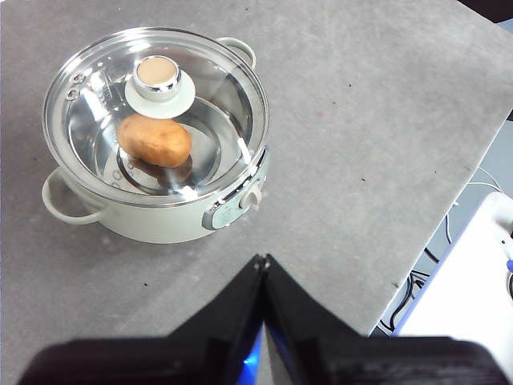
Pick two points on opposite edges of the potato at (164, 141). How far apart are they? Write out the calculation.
Real size: about 8.9 cm
Endpoints: (117, 135), (191, 146)
Apparent size = sqrt((191 - 117)^2 + (146 - 135)^2) = 75 px
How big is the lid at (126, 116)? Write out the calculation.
Real size: about 23.8 cm
Endpoints: (44, 116), (267, 116)
Apparent size = 267 - 44 = 223 px
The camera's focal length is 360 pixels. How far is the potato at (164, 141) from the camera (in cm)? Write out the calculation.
Depth = focal length * real size / apparent size = 360 * 8.9 / 75 = 42.7 cm
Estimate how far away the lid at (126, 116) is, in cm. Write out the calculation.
Depth = focal length * real size / apparent size = 360 * 23.8 / 223 = 38.4 cm
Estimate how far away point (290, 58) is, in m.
0.649
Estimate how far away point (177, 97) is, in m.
0.373
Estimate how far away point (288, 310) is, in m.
0.089
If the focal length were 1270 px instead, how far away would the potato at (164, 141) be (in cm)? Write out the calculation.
Depth = focal length * real size / apparent size = 1270 * 8.9 / 75 = 150.7 cm
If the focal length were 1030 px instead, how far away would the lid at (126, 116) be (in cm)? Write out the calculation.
Depth = focal length * real size / apparent size = 1030 * 23.8 / 223 = 109.9 cm
